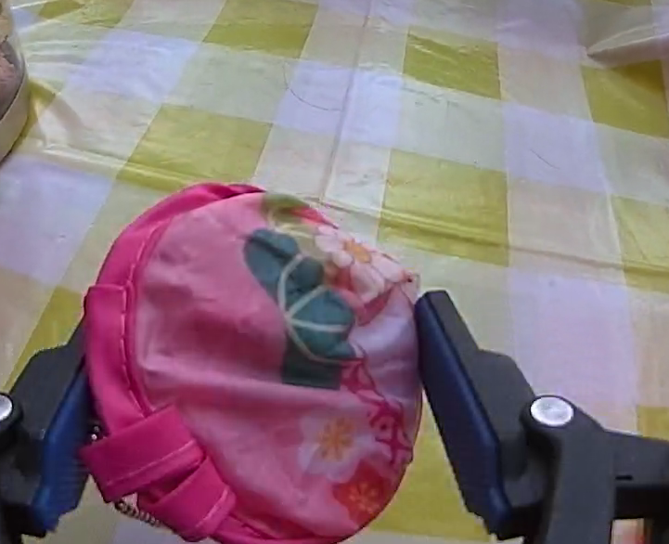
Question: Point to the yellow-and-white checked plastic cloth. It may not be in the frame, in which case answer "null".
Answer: (453, 16)

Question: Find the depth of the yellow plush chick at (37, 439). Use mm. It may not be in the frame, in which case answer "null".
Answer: null

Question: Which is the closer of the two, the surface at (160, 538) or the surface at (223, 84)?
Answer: The surface at (160, 538) is in front.

